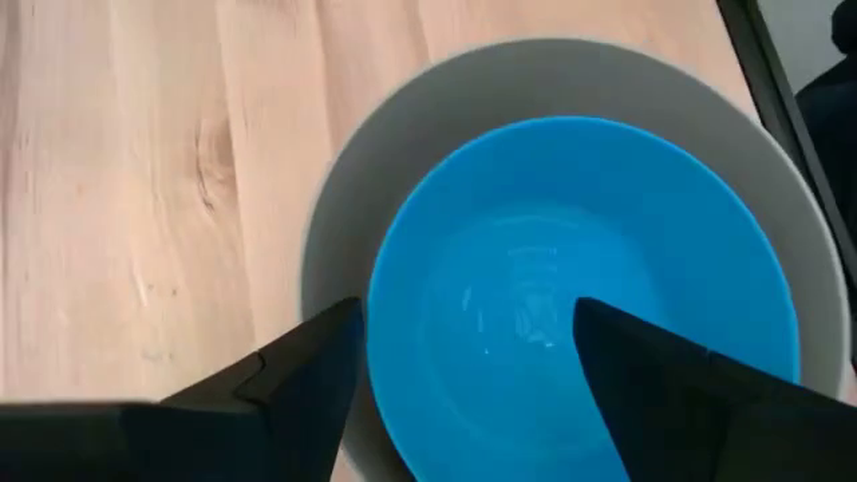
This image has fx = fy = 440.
Q: The light blue bowl at <576, 280> sits on which side of the fingers, left or right?
A. left
B. right
A: B
Q: Distance from the jaw tips to the light blue bowl at <576, 280> along the approach axis?
A. 7.0 centimetres
B. 10.3 centimetres
A: A
